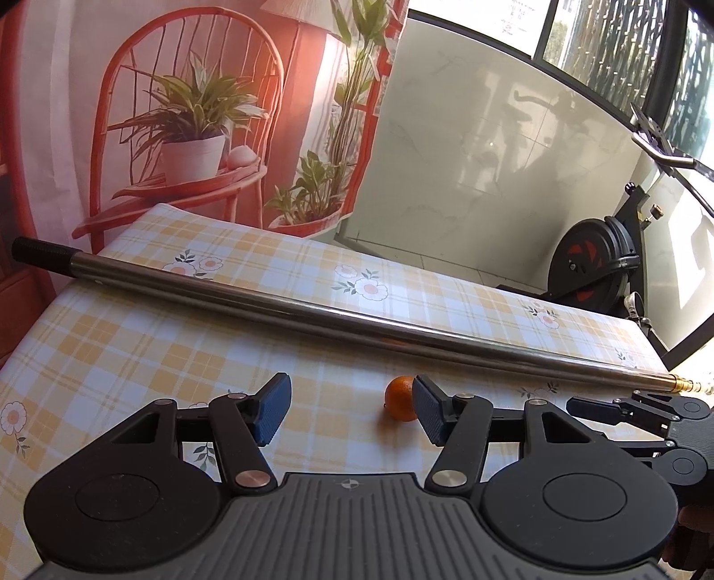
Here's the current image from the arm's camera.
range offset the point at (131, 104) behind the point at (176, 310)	7.7cm.
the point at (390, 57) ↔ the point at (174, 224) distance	89.1cm.
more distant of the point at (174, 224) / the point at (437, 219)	The point at (437, 219).
